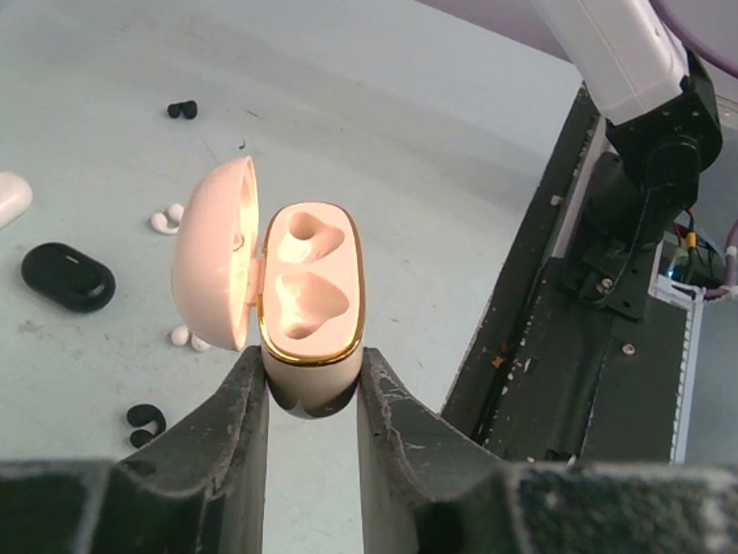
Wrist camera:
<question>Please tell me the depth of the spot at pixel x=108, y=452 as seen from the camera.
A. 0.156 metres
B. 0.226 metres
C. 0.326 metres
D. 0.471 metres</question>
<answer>C.</answer>
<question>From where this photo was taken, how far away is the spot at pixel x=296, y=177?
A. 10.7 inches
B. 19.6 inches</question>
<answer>B.</answer>
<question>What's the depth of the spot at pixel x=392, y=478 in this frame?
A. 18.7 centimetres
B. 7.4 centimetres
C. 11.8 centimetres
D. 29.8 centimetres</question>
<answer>B.</answer>
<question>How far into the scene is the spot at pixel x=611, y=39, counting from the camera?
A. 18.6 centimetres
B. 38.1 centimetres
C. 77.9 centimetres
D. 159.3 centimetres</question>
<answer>B.</answer>
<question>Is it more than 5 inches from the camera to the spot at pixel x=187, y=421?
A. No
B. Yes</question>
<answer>A.</answer>
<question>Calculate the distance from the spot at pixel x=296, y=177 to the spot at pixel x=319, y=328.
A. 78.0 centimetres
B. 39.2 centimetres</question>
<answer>B.</answer>
